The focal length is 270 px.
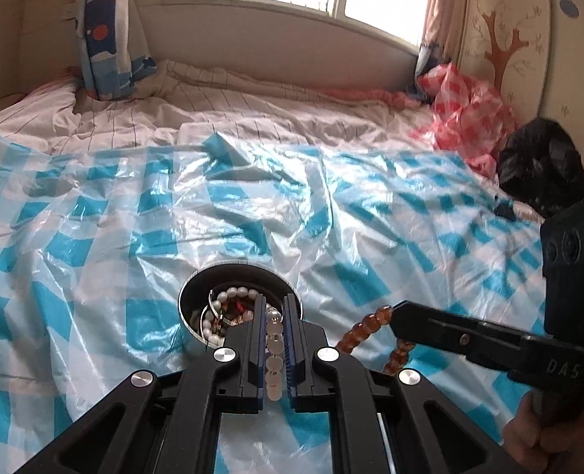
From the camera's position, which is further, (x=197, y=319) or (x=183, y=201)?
(x=183, y=201)

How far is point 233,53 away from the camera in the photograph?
850mm

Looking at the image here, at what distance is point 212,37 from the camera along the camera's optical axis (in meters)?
0.780

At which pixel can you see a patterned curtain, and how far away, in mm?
(107, 40), 508 mm

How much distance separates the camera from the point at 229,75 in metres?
0.855

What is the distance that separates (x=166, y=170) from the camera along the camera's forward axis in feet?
1.417

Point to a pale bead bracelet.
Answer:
(274, 352)

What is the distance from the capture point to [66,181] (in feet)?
1.081

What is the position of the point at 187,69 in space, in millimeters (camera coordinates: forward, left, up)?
(802, 379, 630)

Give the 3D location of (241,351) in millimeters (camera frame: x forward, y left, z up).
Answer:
(86, 17, -40)

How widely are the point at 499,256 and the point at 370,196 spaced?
25.8cm

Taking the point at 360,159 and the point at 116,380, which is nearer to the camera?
the point at 116,380

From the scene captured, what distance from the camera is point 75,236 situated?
0.258m

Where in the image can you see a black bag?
(541, 170)

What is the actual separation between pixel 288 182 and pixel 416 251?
9.85 inches

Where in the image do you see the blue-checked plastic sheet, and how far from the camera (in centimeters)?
(99, 222), 29.2 centimeters

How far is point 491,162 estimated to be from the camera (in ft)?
2.480

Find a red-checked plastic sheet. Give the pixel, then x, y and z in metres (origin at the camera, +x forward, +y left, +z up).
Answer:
[467,114], at (0.877, -0.765, 0.517)

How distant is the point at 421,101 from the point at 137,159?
1278 mm

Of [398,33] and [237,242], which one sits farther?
[398,33]

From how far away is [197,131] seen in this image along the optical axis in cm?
54.5

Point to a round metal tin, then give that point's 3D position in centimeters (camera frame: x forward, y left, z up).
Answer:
(192, 335), at (16.7, 6.8, -6.8)

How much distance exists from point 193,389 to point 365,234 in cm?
32.7
